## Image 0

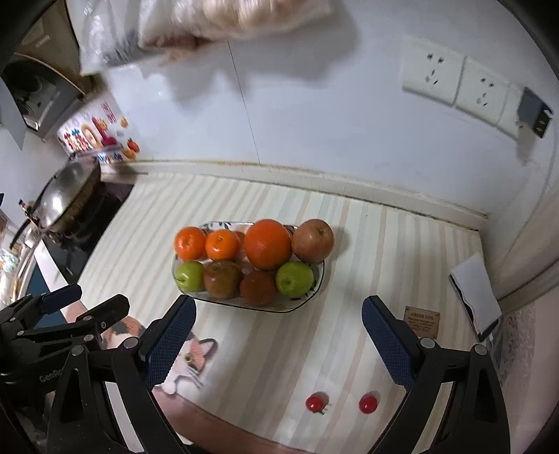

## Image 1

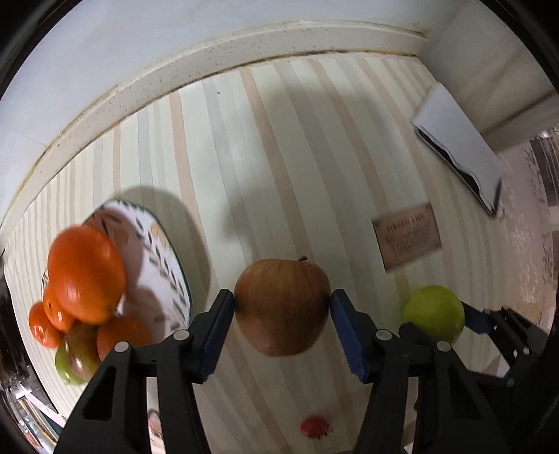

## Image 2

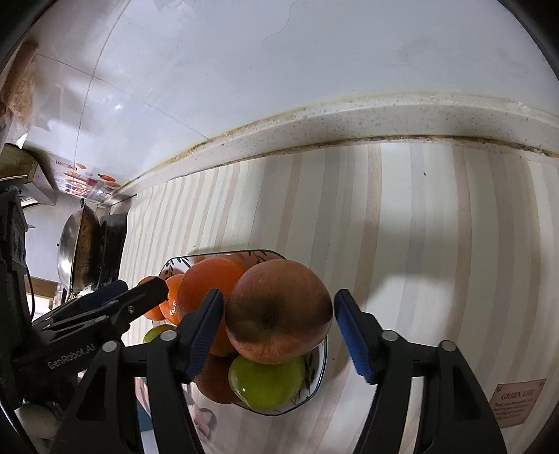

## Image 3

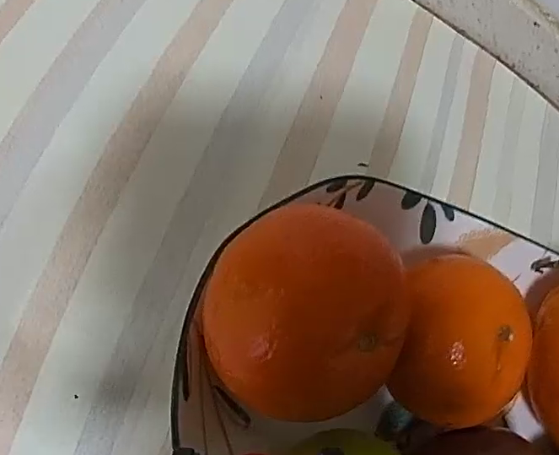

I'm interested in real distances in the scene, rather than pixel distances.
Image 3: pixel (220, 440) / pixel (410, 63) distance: 21 cm.
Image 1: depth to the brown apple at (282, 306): 10 cm.
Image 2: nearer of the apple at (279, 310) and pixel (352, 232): The apple at (279, 310).
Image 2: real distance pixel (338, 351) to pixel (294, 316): 10 cm.
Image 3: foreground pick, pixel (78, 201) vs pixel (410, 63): Pixel (78, 201).
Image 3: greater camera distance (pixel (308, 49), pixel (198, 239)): Pixel (308, 49).
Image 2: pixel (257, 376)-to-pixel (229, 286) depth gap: 3 cm.
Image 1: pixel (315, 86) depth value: 18 cm.
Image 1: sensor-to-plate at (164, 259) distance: 16 cm.
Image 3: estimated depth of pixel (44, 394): 16 cm.
